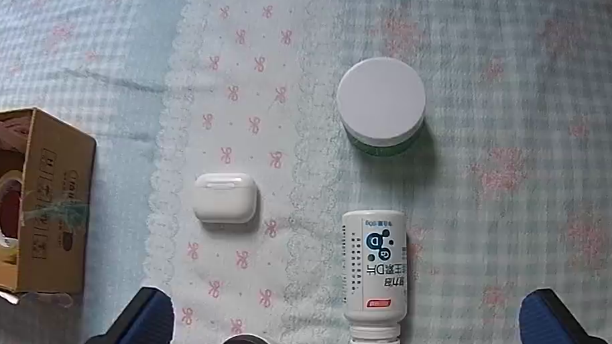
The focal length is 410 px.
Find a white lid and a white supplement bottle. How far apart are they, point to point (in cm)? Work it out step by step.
White lid: pixel (381, 92), depth ≈ 30.6 cm
White supplement bottle: pixel (374, 237), depth ≈ 29.3 cm
Offset across the image ≈ 10.8 cm
Depth offset = 30.6 − 29.3 = 1.3 cm
Distance = √(offset across the image² + depth offset²) = √(10.8² + 1.3²) = 10.9 cm
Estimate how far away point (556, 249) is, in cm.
31.1
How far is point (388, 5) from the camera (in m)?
0.377
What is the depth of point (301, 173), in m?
0.354
